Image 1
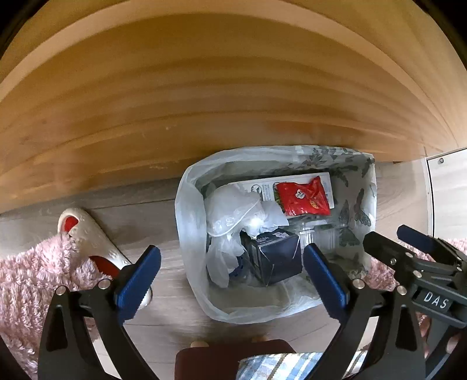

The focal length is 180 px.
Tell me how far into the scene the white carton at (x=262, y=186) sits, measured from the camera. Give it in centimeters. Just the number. 27.7
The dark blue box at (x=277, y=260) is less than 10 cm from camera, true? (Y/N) N
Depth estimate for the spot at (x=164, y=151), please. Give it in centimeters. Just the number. 15.3
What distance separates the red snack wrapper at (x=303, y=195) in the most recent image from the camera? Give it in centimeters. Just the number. 27.9
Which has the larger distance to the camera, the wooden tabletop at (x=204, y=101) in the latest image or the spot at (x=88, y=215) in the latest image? spot at (x=88, y=215) in the latest image
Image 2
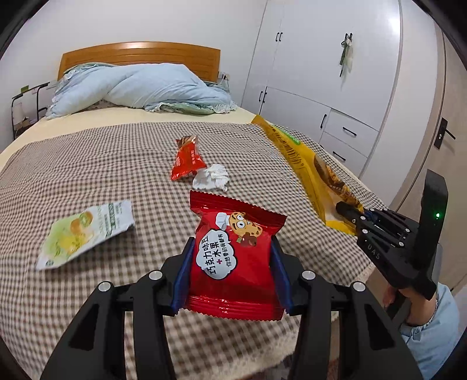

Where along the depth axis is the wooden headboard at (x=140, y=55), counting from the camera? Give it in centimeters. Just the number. 118.8
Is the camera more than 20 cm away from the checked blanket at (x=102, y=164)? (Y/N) Y
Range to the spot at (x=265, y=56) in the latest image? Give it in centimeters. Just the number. 157.3
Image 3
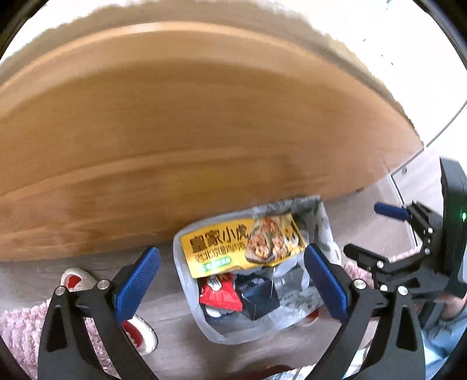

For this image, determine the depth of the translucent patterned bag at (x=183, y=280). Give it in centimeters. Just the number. 21.4
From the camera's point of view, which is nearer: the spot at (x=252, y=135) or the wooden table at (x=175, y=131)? wooden table at (x=175, y=131)
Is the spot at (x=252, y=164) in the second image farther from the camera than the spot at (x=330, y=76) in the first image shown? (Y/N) Y
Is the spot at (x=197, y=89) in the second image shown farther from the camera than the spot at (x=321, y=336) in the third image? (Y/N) Y
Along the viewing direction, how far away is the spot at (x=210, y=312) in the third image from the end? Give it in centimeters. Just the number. 16.6
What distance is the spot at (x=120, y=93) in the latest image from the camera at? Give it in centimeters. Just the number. 6.1
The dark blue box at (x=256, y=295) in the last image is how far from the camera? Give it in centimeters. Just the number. 26.3
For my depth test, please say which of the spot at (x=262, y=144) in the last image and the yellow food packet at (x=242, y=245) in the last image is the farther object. yellow food packet at (x=242, y=245) in the last image
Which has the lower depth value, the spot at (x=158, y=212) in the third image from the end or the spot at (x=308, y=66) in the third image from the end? spot at (x=308, y=66) in the third image from the end
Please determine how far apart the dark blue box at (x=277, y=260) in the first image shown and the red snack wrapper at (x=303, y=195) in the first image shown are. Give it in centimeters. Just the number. 11.8
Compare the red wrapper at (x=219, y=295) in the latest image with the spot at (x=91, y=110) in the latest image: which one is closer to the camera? spot at (x=91, y=110) in the latest image
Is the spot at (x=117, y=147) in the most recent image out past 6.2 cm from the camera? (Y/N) Y
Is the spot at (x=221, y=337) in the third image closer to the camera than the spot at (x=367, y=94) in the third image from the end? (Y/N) N
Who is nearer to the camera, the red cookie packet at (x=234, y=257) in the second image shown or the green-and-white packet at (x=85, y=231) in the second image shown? red cookie packet
